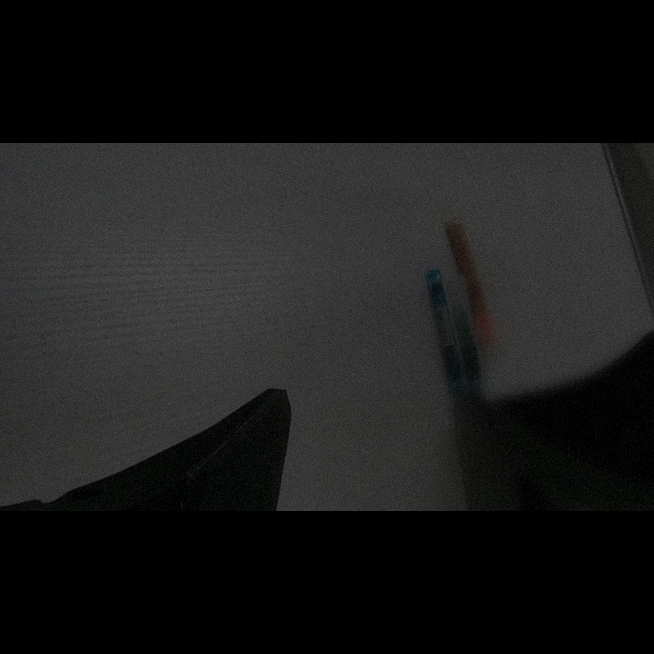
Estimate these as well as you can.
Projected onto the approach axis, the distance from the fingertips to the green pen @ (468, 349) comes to 15.9 cm.
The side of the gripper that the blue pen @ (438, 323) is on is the right.
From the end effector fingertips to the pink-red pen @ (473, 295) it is 26.8 cm.
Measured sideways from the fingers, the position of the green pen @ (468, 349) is 6.7 cm to the right.
